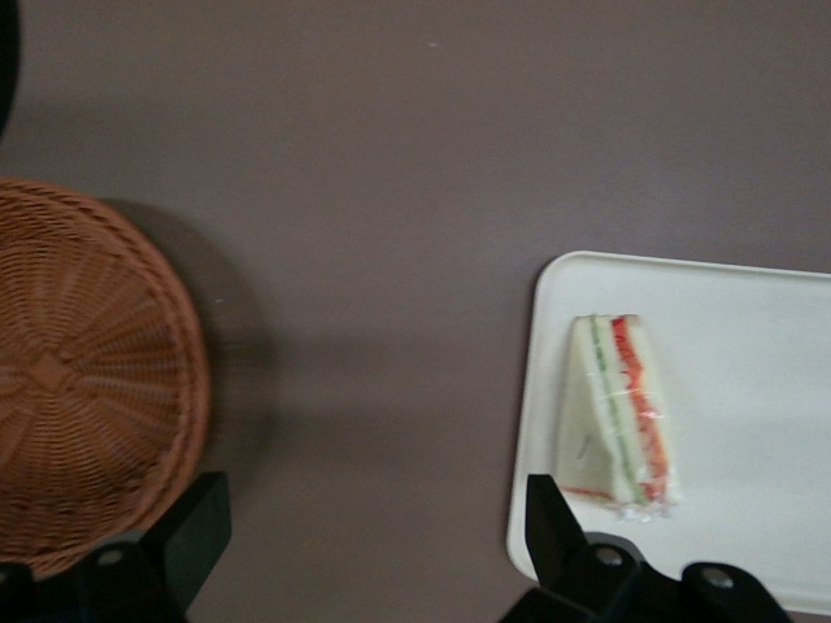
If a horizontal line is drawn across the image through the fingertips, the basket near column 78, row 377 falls above it.
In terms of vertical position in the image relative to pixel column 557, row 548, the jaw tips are further up.
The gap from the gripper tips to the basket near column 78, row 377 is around 354 mm.
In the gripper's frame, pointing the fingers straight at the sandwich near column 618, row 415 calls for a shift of 145 mm right and 40 mm down.
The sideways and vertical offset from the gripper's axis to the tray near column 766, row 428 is 287 mm right and 72 mm down.
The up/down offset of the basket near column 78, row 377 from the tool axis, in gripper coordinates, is 34 mm down.
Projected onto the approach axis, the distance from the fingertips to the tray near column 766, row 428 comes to 220 mm.
